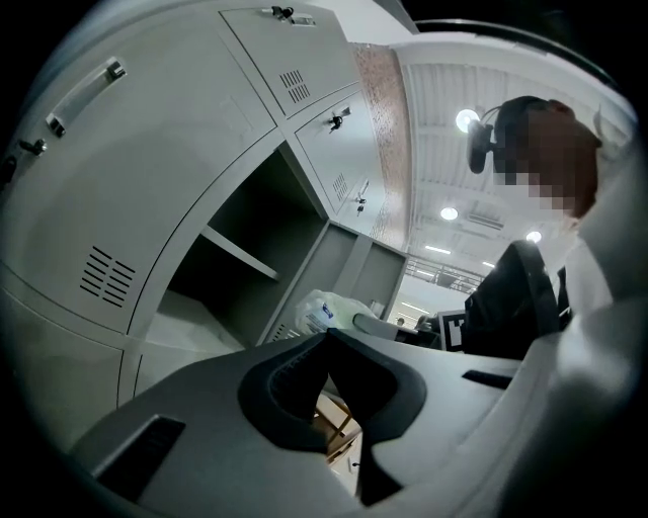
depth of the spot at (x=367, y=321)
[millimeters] Approximately 234 millimeters
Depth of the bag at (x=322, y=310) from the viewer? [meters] Approximately 0.217 meters
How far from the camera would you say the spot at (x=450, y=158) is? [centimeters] Approximately 270.3 centimeters
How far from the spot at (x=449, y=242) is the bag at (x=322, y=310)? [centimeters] Approximately 628.6 centimeters
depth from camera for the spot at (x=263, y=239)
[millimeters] Approximately 512 millimeters
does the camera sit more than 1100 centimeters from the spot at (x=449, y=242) Nope
